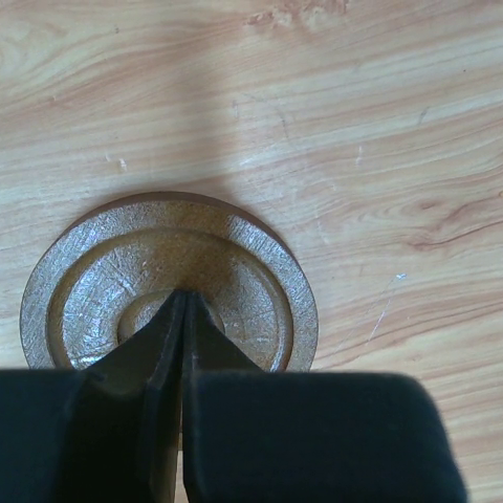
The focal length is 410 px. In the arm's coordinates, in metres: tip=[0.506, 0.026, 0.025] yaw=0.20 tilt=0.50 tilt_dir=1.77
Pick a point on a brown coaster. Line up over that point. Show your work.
Brown coaster: pixel (141, 246)
Going straight down, the gripper lands at: (186, 294)
Gap right in the picture ≈ -0.015 m
Gap up in the picture ≈ 0.023 m
Picture right, in the arm's axes = (cos(yaw), sin(yaw)) = (cos(0.20), sin(0.20)) = (0.980, 0.199)
Picture up, in the arm's axes = (-sin(yaw), cos(yaw)) = (-0.199, 0.980)
Move = gap right · picture right + gap up · picture up = -0.015 · (0.980, 0.199) + 0.023 · (-0.199, 0.980) = (-0.019, 0.020) m
Target = tip + move = (0.506, 0.026) + (-0.019, 0.020) = (0.487, 0.046) m
Distance to move = √((-0.019)² + 0.020²) = 0.028 m
Lined up to begin with (within 0.02 m)? 0.028 ≥ 0.02, so no
